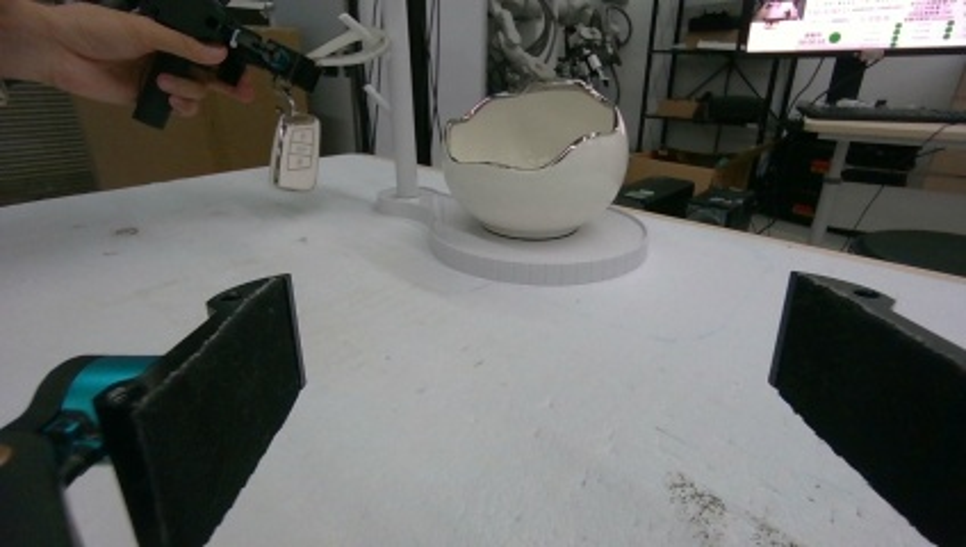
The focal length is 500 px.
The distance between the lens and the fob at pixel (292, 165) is 40.2 cm.
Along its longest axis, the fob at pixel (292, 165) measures 5.9 cm.
